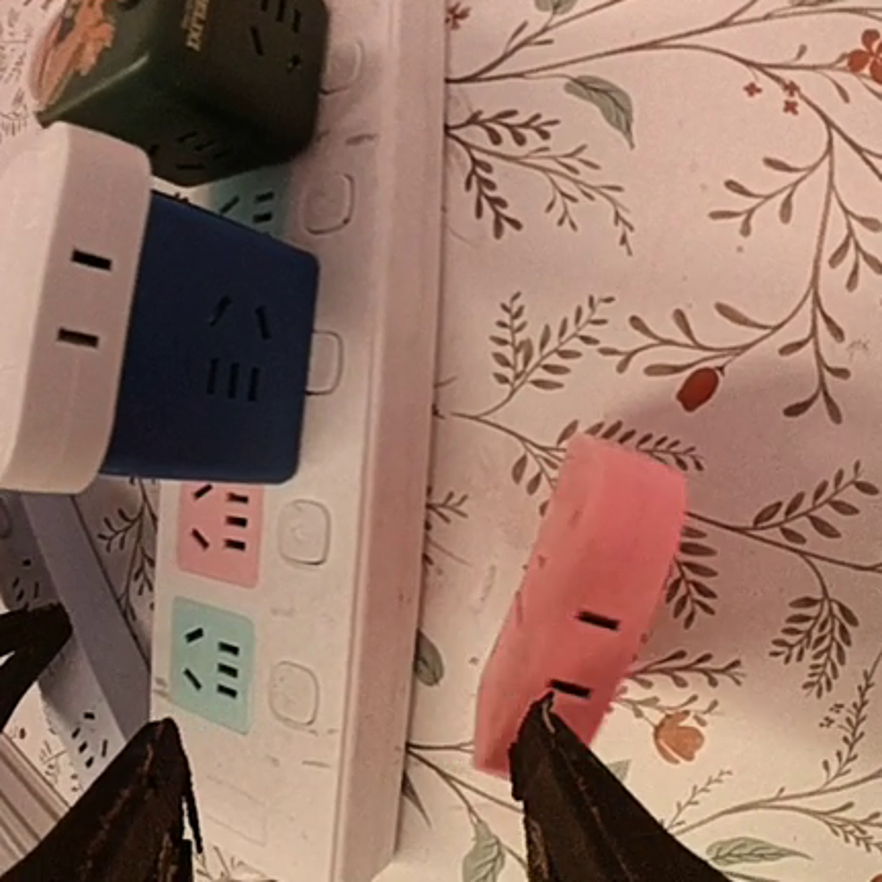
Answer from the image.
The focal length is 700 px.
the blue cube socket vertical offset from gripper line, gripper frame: Up by 3.8 centimetres.
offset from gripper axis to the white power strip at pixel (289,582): Left by 1.4 centimetres / down by 2.7 centimetres.
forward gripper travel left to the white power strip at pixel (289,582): 7.1 centimetres.
